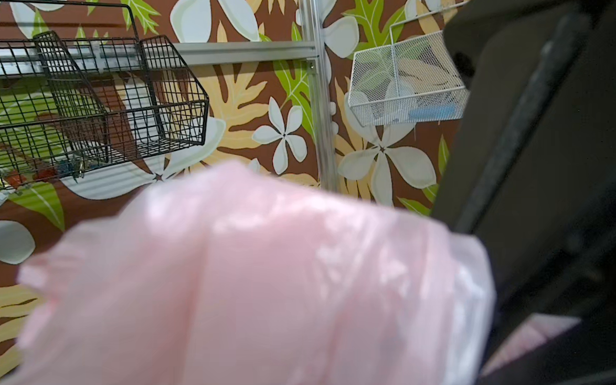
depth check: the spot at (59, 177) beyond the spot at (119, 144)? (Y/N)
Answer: N
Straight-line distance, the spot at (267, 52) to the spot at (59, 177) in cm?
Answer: 42.5 centimetres
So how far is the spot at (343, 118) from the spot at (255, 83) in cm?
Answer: 20.8 centimetres
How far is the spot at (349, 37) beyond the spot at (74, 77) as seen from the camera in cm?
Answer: 23.6 centimetres
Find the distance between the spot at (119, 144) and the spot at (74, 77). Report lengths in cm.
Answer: 9.4 centimetres
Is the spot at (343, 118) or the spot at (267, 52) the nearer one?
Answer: the spot at (267, 52)
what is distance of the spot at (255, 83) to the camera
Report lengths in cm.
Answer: 71.9 centimetres
